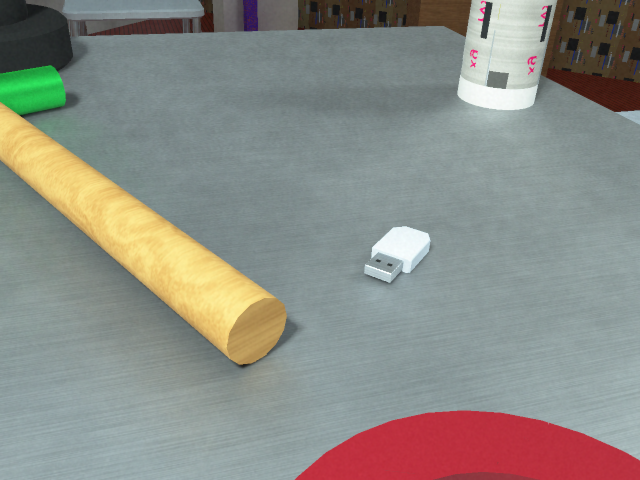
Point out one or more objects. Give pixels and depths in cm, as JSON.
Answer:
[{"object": "USB stick", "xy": [397, 253], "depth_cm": 25.5}]

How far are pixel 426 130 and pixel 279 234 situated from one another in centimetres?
16.2

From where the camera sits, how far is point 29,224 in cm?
27.8

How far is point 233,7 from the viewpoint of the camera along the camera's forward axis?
314.8cm

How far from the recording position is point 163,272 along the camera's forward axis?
21.5 cm

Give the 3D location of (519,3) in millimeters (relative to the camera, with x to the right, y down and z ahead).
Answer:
(130, -154, 400)

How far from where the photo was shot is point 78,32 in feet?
6.325

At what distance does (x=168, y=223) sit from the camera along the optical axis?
0.237 m

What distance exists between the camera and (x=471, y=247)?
0.903 ft

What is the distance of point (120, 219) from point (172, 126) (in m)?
0.163

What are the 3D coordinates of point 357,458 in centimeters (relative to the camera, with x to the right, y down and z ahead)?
(0.9, 5.2, 14.5)

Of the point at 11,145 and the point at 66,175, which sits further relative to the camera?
the point at 11,145

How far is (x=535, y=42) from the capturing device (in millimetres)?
416

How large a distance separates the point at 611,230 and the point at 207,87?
0.297 m

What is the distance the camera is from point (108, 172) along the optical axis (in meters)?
0.327

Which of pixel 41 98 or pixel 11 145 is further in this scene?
pixel 41 98

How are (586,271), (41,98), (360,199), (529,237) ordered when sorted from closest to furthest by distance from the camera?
(586,271) < (529,237) < (360,199) < (41,98)

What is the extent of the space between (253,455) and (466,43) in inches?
14.04
